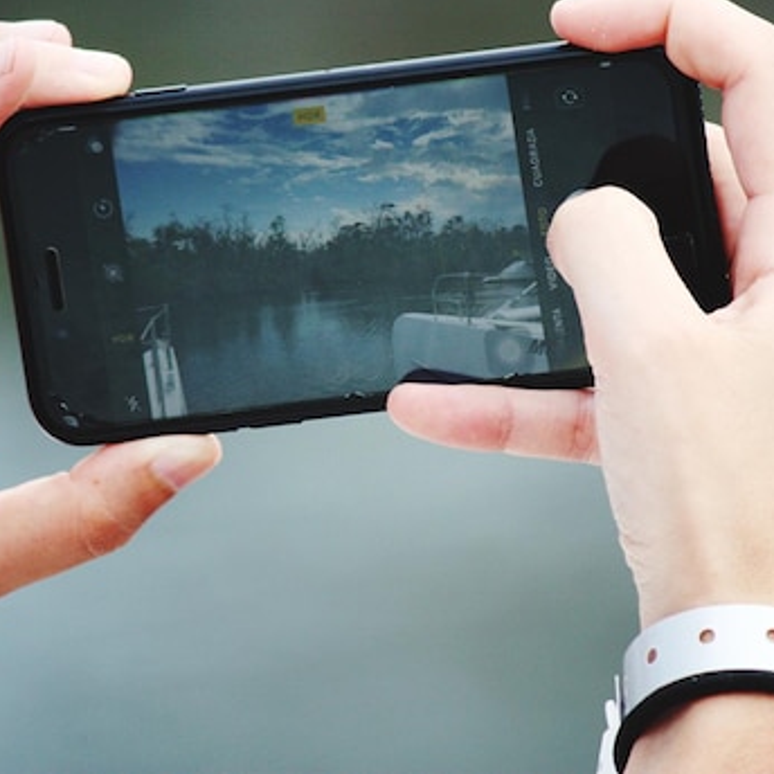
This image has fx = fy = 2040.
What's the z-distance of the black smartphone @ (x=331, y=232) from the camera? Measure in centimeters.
39.7 cm.
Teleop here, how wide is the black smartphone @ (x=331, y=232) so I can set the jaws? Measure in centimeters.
6.5 cm.
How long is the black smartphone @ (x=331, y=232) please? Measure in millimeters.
136 mm.
